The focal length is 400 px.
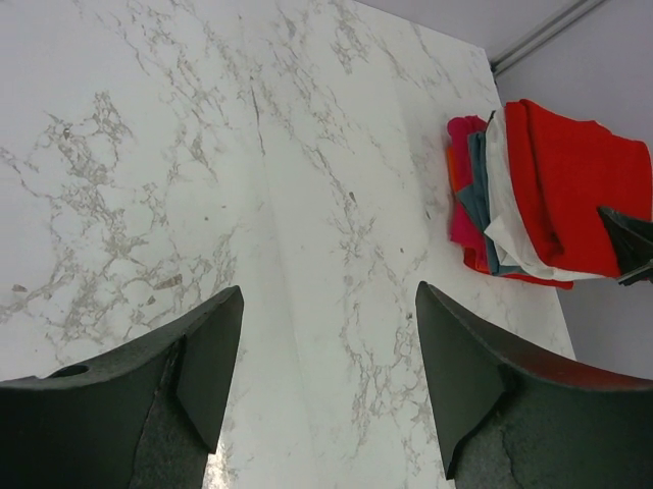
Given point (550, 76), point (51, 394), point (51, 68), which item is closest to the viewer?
point (51, 394)

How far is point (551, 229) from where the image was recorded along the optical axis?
44.9cm

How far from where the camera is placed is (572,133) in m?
0.511

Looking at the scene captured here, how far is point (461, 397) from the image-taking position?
9.9cm

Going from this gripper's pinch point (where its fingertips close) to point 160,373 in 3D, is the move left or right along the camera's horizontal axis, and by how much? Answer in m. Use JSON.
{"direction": "left", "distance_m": 0.032}

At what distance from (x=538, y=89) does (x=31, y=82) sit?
80.7cm

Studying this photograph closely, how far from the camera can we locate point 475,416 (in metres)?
0.090

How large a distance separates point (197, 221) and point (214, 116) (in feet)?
0.394

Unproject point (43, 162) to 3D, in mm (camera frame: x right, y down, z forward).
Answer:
(-238, -69, 325)

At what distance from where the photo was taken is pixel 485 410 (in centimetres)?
8.4

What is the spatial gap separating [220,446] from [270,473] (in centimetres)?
5.4

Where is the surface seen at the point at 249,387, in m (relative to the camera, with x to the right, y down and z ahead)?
(-0.076, 0.131, 0.367)

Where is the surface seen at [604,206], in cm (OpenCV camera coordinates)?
(34.3, -5.0, 49.8)

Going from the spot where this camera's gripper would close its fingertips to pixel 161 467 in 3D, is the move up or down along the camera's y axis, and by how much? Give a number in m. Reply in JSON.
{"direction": "down", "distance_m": 0.026}

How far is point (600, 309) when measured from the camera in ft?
2.302

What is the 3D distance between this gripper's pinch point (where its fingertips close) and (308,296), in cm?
28.0

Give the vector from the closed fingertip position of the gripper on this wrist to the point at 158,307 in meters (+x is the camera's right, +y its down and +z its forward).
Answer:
(-0.148, 0.034, 0.194)

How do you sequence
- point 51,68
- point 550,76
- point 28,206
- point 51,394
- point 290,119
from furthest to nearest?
point 550,76
point 290,119
point 51,68
point 28,206
point 51,394

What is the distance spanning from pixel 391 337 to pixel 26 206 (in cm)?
37.6

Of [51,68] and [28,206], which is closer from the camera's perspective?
[28,206]

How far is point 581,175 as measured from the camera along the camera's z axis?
1.599 feet

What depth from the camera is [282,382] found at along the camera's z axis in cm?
38.6

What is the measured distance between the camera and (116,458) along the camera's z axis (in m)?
0.066

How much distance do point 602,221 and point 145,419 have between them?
555 mm

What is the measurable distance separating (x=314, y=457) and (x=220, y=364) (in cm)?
31.3

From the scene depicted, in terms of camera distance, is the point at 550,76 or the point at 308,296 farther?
the point at 550,76

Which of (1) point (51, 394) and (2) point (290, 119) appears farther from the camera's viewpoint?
(2) point (290, 119)
